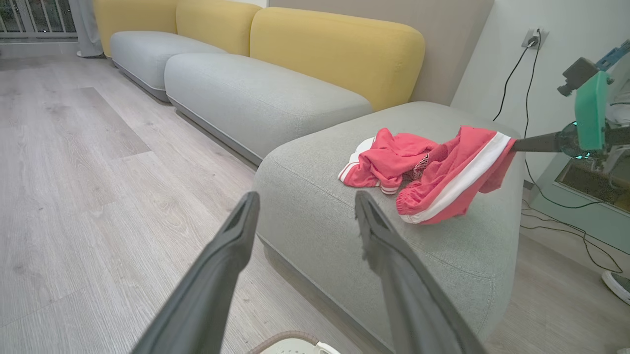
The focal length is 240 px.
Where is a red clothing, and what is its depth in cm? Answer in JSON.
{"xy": [456, 168], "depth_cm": 33.2}
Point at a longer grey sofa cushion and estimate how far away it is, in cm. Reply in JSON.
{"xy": [464, 247], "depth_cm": 38.5}
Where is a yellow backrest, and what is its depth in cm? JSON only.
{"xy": [362, 53], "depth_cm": 119.4}
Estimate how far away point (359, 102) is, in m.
1.116
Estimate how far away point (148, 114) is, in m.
1.443
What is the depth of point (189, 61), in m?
1.288
